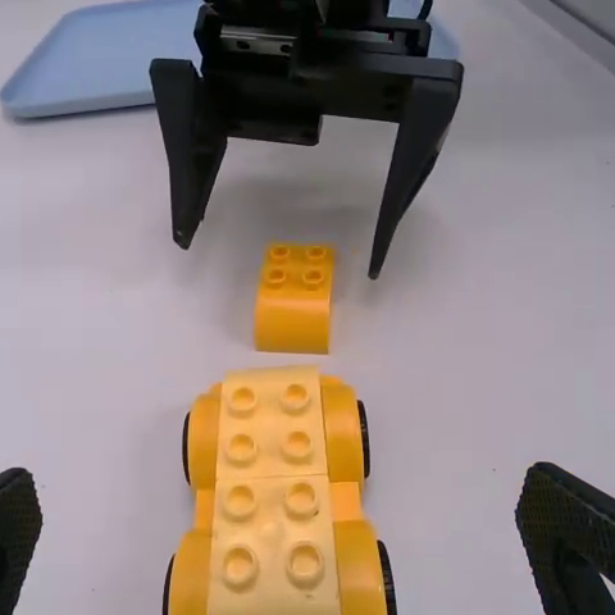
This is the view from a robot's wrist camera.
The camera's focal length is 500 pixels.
remaining TCP advance to the block (m):
0.120
sideways move to the block (m; use signs: + is right):
+0.006
